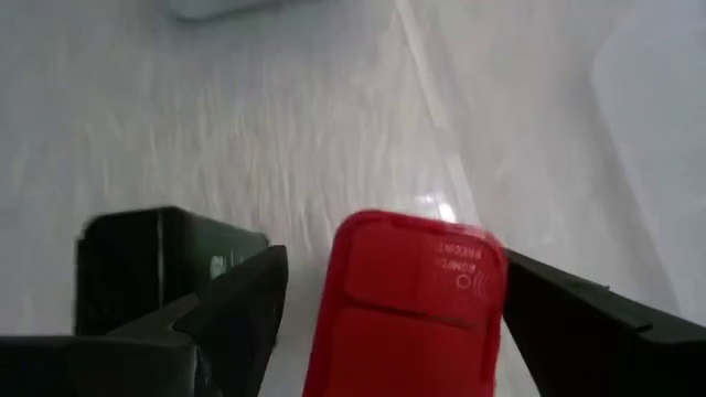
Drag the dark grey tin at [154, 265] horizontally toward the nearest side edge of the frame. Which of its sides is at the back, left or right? Right.
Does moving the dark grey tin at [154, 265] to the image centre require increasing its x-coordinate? Yes.
